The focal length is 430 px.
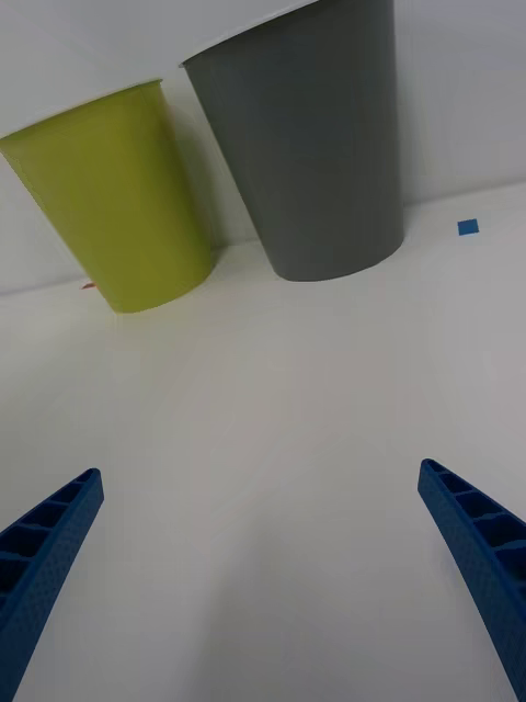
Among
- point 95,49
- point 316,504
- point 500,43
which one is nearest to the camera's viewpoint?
point 316,504

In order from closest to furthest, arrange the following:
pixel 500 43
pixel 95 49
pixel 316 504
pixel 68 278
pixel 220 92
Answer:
pixel 316 504, pixel 220 92, pixel 500 43, pixel 95 49, pixel 68 278

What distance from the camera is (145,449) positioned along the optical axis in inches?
12.85

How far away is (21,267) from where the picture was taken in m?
0.79

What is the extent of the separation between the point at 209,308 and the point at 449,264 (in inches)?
10.12

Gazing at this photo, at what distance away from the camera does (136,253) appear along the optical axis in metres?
0.51

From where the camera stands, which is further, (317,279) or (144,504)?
(317,279)

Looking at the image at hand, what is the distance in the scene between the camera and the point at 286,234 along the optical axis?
446 millimetres

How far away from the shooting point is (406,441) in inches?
10.10

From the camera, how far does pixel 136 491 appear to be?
292mm

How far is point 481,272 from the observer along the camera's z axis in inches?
15.04

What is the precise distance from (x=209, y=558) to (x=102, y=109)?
42.2 centimetres

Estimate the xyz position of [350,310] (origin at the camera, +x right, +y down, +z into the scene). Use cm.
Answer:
(8.2, -3.8, 39.8)

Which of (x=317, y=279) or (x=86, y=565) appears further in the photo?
(x=317, y=279)

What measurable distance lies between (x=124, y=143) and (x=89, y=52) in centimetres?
19.0

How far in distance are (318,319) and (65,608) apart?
28.9 cm

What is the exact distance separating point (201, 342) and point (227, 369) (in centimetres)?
6.8

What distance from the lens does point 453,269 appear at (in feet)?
1.32

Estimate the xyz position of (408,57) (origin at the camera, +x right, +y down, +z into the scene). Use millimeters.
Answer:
(162, -326, 470)

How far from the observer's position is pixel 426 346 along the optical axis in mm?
322

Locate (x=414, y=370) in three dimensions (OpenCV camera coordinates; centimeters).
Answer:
(10.9, 1.3, 30.5)

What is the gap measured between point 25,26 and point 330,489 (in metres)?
0.65

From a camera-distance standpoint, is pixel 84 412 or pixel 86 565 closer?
pixel 86 565
